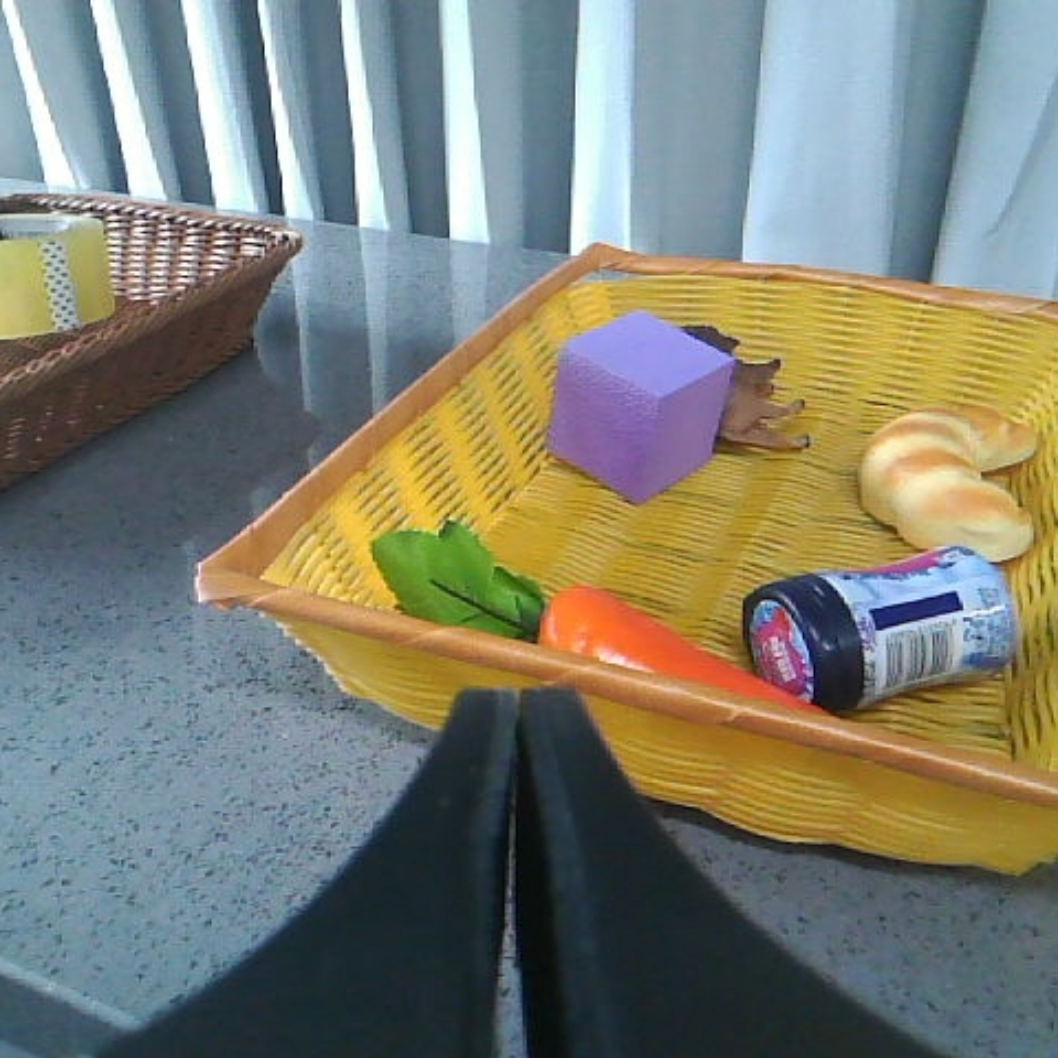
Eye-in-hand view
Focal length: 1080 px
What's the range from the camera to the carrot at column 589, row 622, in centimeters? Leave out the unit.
35.7
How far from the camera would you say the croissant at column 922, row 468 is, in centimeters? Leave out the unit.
46.7
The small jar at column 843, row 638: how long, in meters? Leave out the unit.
0.089
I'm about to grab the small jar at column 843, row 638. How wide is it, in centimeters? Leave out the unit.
4.3
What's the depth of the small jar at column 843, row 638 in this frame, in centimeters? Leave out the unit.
35.8
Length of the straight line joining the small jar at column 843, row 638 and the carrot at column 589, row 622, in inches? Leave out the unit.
3.3
